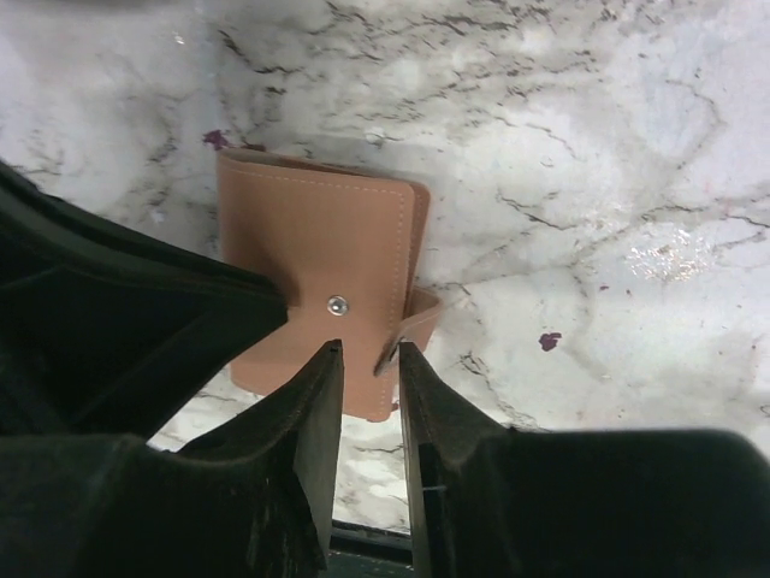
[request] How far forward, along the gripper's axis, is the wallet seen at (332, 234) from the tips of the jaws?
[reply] About 4.1 centimetres.
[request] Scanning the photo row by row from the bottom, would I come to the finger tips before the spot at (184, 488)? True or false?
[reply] False.
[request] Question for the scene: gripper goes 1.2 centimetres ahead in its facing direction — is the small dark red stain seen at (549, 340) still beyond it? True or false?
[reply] True.
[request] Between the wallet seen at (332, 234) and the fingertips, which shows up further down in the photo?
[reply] The fingertips.
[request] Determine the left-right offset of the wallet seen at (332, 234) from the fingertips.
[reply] Left 1.4 centimetres.
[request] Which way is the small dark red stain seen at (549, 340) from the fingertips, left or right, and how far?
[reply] Right 7.1 centimetres.
